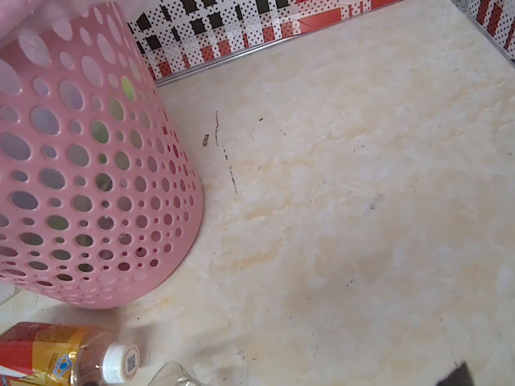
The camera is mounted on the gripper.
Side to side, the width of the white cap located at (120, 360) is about 3.1 centimetres.
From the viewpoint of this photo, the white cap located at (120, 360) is 28.8 centimetres away.
